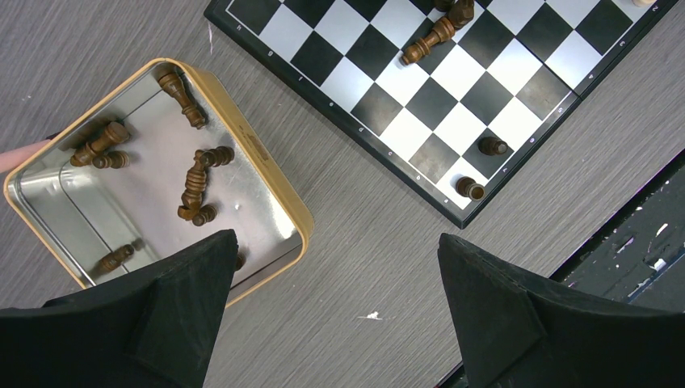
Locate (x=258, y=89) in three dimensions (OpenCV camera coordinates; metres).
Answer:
(-0.073, -0.092, 0.304)

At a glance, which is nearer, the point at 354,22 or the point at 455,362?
the point at 354,22

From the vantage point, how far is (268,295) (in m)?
0.343

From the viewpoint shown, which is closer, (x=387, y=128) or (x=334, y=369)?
(x=387, y=128)

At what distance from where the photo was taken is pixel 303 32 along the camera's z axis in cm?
27.8

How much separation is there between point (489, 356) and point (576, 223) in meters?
0.280

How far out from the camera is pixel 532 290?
0.081 metres

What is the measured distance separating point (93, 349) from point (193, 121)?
0.844 ft

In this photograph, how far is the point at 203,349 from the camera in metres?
0.114

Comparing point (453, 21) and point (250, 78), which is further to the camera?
point (250, 78)

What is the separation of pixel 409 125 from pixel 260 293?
0.697 ft

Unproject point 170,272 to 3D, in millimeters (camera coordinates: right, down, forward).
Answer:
(-47, 21, 95)

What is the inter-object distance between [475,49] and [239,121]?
0.198 m

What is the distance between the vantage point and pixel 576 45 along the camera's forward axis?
0.893ft

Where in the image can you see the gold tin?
(266, 153)

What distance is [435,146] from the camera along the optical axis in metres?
0.292

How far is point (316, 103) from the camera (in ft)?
0.947

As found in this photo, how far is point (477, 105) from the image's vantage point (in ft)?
0.932
